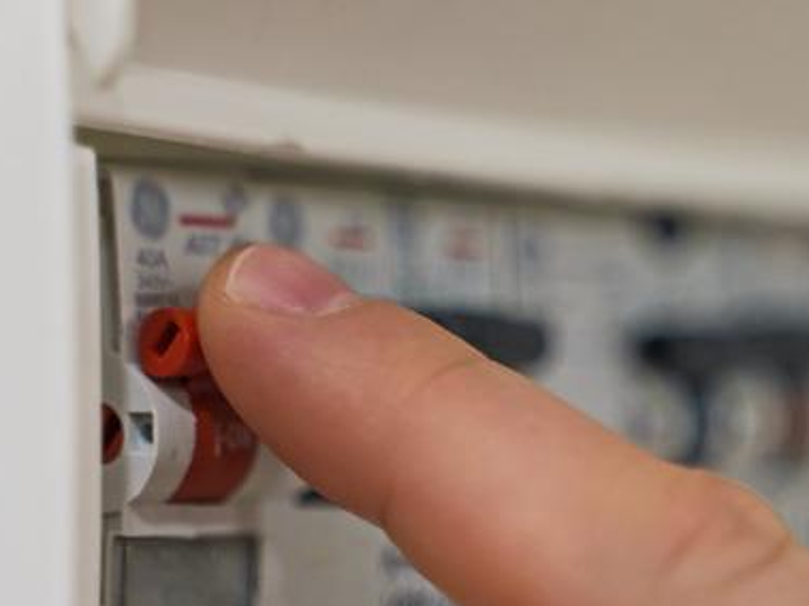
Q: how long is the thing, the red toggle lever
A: 2.2 cm
